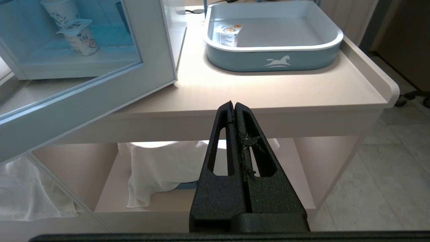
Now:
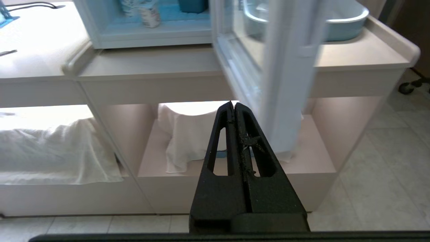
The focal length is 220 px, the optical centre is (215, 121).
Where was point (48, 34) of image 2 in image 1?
out of view
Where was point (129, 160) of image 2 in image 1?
[82, 195]
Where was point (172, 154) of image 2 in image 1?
[133, 187]
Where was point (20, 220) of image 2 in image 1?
out of view
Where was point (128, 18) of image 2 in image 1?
[64, 41]
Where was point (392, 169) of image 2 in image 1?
[382, 192]
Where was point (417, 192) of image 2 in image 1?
[409, 218]
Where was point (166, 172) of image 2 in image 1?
[127, 206]
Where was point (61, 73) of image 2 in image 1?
out of view
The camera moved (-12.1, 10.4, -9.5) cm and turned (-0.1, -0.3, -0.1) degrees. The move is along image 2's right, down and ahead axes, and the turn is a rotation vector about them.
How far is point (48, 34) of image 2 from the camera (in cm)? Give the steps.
Match in image 1: out of view, so can't triangulate
Estimated depth ≈ 75.7 cm
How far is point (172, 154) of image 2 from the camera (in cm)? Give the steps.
Match in image 1: (133, 187)
Lens distortion: small
Corrected for the turn = (133, 187) rotated by (0.1, 0.3, 0.1) degrees = (134, 186)
Shift in x = 134 - 172 = -38 px
Pixels from centre = 134 - 215 = -81 px
Depth = (focal length · move right - pixels from centre · move ahead) / shift = (220 · (-12.1) - (-81) · (-9.5)) / (-38) = (-2662 - 769.5) / (-38) = -3431.5 / (-38) = 90.3 cm
